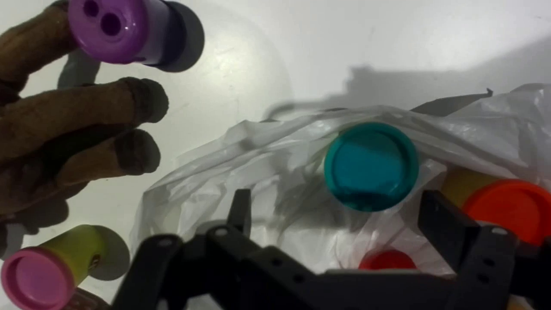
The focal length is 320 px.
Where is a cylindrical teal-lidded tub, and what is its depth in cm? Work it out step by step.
Location: (371, 166)
Edge pixels: (323, 166), (419, 166)
Size in pixels = 419 − 323 = 96 px
Actual size ≈ 5.1 cm
Distance = focal length × actual size ÷ size in pixels = 320 × 5.1 ÷ 96 = 17.0 cm
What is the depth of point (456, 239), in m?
0.128
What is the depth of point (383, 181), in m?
0.180
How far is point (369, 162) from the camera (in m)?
0.179
